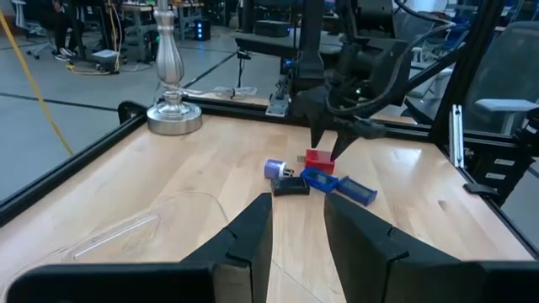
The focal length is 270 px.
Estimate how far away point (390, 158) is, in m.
0.599
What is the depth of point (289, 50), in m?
1.033
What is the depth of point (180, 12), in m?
5.178
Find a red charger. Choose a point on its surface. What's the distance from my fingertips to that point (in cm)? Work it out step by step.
Where the fingertips would meet: at (297, 202), depth ≈ 11.0 cm
Red charger: at (320, 160), depth ≈ 51.9 cm
Forward = object depth − fingertip depth = 51.9 − 11.0 = 40.9 cm
Right of the fingertips ≈ 8.2 cm
Down from the fingertips ≈ -0.8 cm
Distance = √(forward² + right² + down²) = √(40.9² + 8.2² + (-0.8)²) = 41.7 cm
